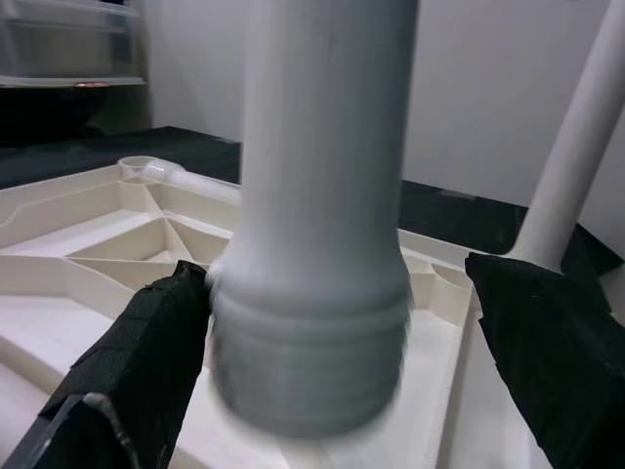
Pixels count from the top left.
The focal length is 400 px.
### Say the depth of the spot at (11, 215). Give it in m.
Estimated at 0.370 m.

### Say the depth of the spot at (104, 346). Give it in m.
It's about 0.065 m away.

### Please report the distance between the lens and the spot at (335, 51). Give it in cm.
I'd estimate 7.1 cm.

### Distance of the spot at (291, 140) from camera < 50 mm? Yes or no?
no

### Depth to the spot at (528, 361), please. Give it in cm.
7.7 cm, roughly.

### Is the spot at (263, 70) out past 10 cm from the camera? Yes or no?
no

